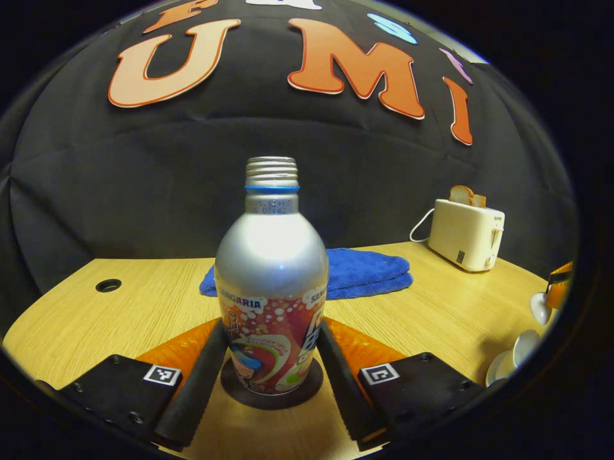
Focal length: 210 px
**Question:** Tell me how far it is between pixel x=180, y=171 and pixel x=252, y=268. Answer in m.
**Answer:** 0.324 m

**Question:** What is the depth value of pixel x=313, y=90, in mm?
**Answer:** 305 mm

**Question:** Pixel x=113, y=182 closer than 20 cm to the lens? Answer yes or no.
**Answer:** no

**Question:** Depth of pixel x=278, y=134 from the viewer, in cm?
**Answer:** 32.7 cm

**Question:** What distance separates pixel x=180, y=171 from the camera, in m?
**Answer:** 0.297 m

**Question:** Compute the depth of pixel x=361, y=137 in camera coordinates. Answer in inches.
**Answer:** 14.9 in

